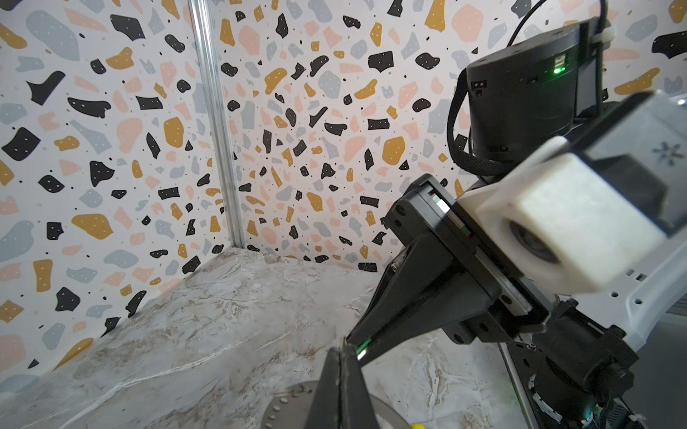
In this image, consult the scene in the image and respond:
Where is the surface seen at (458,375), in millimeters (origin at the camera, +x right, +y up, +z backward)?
(197, -229, -394)

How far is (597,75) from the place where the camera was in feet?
0.462

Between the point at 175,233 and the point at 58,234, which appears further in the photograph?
the point at 175,233

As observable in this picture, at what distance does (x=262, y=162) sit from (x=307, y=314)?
432 millimetres

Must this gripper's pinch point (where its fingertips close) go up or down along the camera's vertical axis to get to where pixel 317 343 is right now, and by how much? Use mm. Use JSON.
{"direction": "down", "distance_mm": 152}

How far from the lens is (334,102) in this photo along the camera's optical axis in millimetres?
599

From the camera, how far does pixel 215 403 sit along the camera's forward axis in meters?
0.350

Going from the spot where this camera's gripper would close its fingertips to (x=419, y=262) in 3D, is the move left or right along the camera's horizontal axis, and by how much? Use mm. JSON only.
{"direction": "right", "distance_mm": 45}

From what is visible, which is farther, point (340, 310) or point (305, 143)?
point (305, 143)

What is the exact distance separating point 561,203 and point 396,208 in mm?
92

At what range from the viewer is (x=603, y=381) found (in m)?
0.278

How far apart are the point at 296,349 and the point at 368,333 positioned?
0.357m

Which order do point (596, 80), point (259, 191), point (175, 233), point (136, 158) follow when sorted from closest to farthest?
1. point (596, 80)
2. point (136, 158)
3. point (175, 233)
4. point (259, 191)

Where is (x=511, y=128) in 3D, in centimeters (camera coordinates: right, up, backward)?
(10.6, 5.6, -14.7)

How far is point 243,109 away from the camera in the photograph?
2.190ft

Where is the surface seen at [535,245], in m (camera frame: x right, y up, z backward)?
(0.060, -0.005, -0.073)

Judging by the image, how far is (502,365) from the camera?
1.351ft

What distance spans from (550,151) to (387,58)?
0.573 meters

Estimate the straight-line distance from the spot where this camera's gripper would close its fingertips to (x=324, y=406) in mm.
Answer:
29

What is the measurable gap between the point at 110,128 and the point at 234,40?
354 millimetres

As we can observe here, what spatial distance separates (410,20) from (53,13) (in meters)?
0.614

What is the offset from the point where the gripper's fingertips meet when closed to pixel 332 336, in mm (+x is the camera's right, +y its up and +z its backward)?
(-11, -146, -366)

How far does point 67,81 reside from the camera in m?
0.395

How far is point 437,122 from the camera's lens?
1.810 feet

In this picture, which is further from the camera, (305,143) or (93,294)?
(305,143)

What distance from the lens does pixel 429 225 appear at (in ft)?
0.436

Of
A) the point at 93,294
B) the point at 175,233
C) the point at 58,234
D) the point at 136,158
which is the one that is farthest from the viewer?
the point at 175,233
